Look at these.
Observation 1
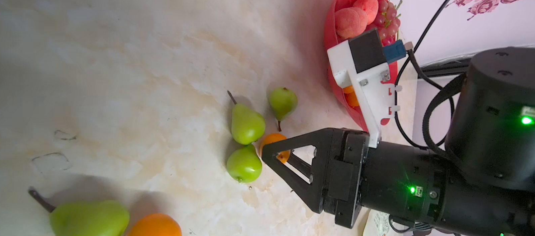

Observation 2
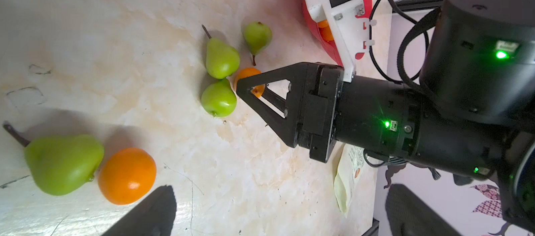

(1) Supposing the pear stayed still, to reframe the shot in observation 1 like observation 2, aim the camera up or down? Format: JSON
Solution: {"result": "down"}
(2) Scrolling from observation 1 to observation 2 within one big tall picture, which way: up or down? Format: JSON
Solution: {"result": "down"}
